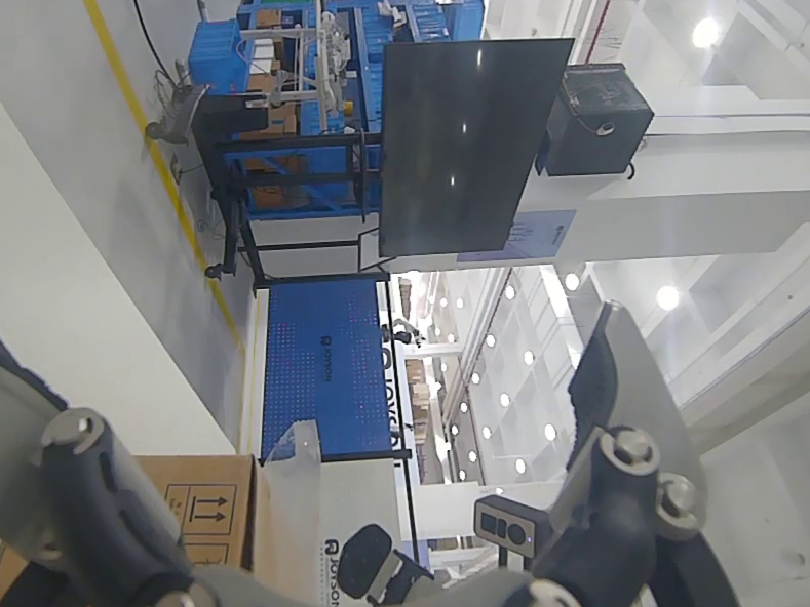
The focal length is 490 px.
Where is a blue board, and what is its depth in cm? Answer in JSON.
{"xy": [322, 338], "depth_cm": 376.3}
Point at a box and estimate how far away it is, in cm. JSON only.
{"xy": [213, 493], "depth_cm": 30.7}
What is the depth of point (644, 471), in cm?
7.5
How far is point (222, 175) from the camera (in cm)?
279.5
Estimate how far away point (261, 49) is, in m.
3.186
